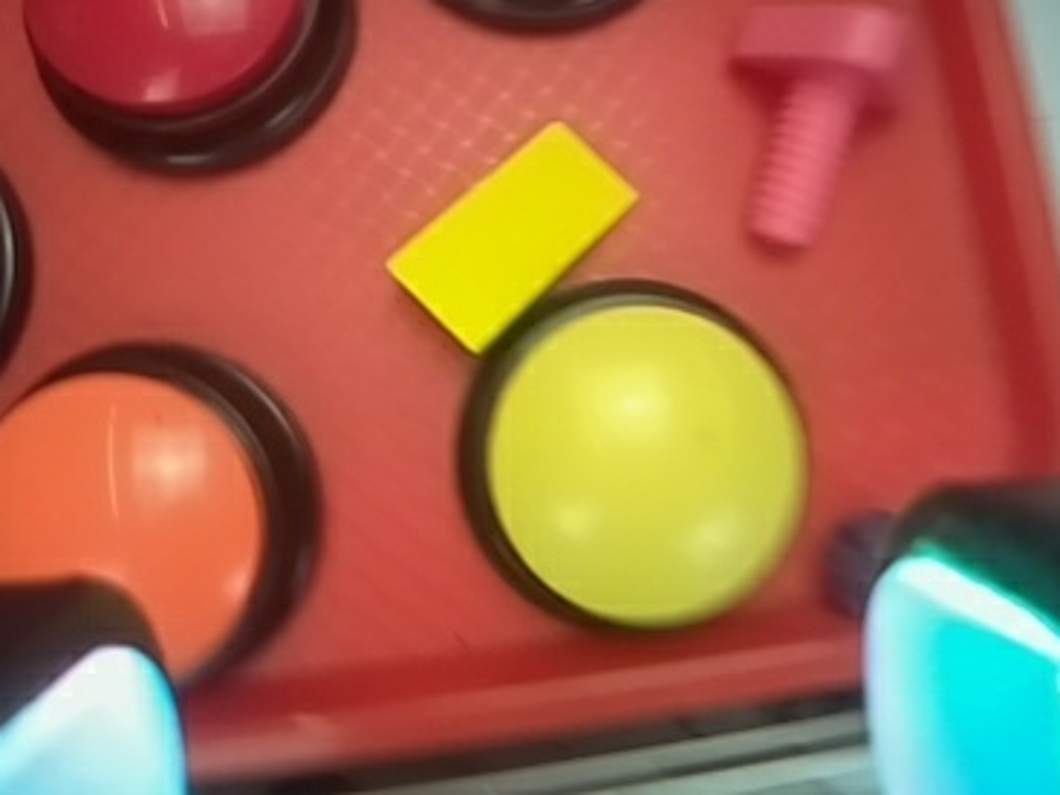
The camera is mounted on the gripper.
* **measured depth of the red tray:** 10 inches
* **the yellow button at x=648, y=437 grip opening:** 3 inches
* **camera depth of the small hot-pink toy bolt:** 9 inches
